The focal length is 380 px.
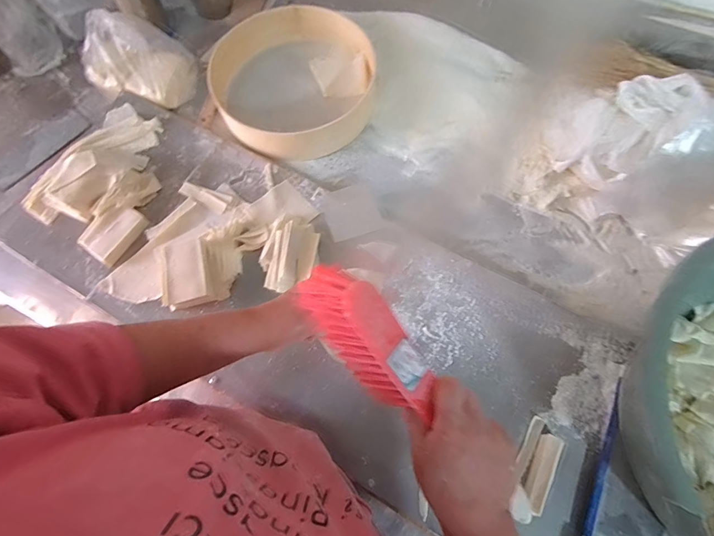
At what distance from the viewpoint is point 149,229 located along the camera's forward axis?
23.94 inches

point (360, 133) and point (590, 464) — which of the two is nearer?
point (590, 464)

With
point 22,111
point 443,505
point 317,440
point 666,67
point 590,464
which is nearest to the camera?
point 443,505

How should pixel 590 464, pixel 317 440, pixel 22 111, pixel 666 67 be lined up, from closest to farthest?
1. pixel 317 440
2. pixel 590 464
3. pixel 666 67
4. pixel 22 111

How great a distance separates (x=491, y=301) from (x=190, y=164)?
21.87 inches

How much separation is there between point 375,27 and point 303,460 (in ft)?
2.450

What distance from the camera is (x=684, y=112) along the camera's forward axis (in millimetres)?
539

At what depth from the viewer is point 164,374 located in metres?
0.335

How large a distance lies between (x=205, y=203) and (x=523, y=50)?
61.2 cm

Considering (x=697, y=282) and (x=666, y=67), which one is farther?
(x=666, y=67)

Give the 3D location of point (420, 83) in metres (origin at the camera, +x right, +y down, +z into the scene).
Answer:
(0.120, -0.349, 0.698)

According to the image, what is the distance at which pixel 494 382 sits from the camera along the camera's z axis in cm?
52.9

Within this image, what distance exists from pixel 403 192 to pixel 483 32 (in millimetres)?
327

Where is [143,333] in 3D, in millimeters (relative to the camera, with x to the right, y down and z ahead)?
(-188, 58, 331)

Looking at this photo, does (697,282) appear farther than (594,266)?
No

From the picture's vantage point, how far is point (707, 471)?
0.447m

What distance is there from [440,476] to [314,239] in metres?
0.377

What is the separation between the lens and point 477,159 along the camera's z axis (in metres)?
0.668

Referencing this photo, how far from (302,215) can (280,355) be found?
8.73 inches

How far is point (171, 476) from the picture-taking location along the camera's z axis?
0.230 m

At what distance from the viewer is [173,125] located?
0.695m

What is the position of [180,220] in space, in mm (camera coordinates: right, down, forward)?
(-292, -79, 613)

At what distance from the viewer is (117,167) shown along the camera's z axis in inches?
24.39
